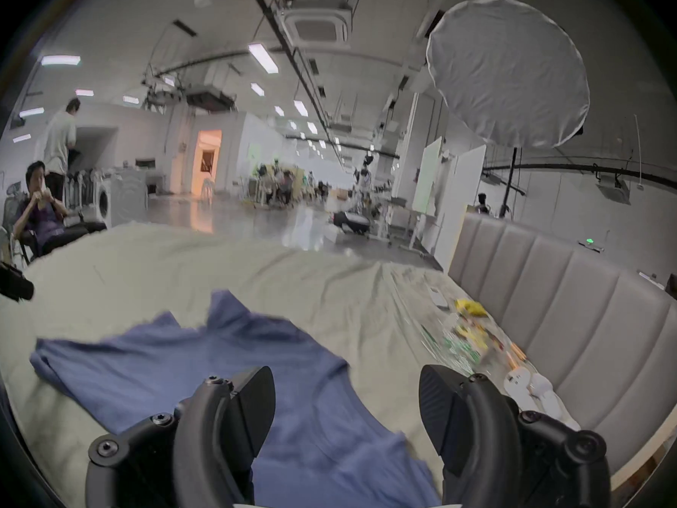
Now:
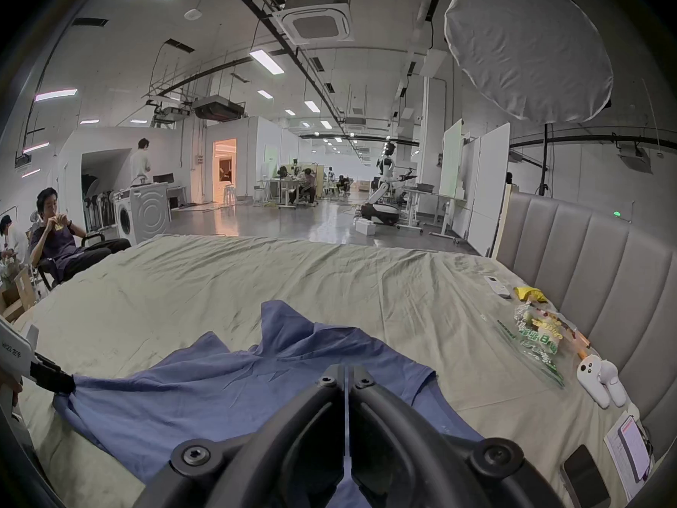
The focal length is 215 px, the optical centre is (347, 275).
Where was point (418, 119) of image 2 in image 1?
[403, 132]
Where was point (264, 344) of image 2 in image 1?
[208, 324]
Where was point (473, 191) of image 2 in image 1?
[444, 208]
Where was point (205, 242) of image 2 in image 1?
[175, 232]
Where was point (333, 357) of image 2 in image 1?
[262, 340]
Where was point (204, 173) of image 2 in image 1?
[185, 163]
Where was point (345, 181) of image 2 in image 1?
[323, 187]
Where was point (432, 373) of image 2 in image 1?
[345, 364]
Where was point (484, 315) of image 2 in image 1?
[411, 321]
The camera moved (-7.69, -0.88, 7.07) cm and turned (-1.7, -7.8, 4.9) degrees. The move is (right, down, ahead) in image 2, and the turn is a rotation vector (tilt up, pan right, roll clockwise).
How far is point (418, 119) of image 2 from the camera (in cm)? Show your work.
In image 1: (403, 132)
Lens distortion: too large to triangulate
Estimated depth ≈ 533.3 cm
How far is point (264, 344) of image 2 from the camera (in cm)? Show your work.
In image 1: (208, 324)
Lens distortion: too large to triangulate
Estimated depth ≈ 34.2 cm
